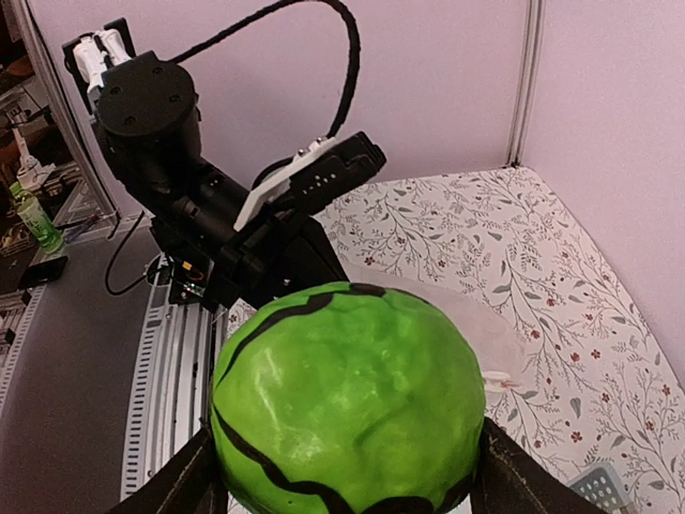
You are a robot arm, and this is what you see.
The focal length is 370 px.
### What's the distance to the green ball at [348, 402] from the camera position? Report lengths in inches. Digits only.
2.6

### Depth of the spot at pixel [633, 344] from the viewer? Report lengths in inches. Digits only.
17.9

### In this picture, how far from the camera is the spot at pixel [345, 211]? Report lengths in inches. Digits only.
29.1

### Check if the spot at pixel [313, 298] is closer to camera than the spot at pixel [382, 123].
yes

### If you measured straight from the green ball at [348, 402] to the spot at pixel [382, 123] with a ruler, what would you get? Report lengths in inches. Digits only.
30.3

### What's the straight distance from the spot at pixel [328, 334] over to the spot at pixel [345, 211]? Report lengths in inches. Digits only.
26.4

